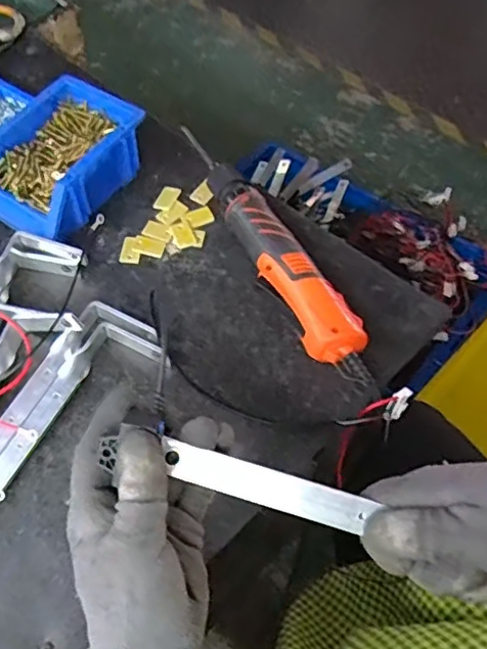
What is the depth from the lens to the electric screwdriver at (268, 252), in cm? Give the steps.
Edges: (181, 131), (361, 359)
True size across the view ≈ 26.3 cm
Apparent size = √((361 - 181)² + (359 - 131)²) = 290 px
Focal length ≈ 610 px
Depth = focal length × true size / apparent size = 610 × 26.3 / 290 = 55.3 cm
